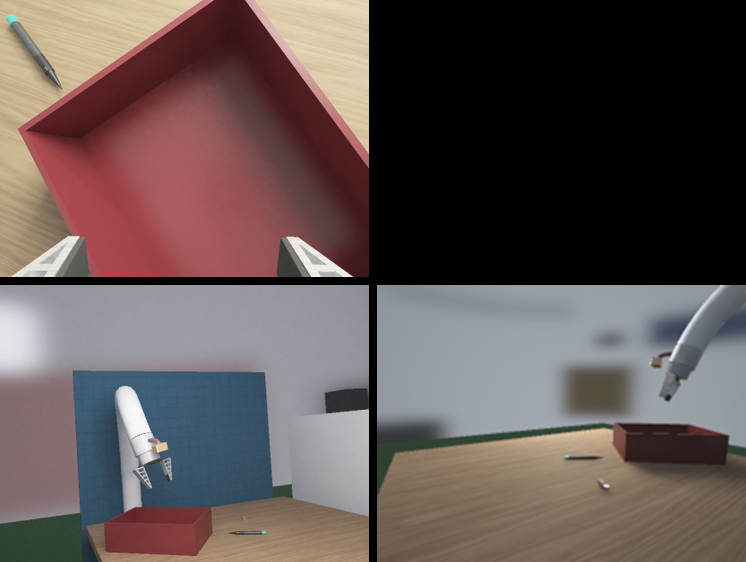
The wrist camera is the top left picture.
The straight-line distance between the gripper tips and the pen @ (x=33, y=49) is 29.9 centimeters.
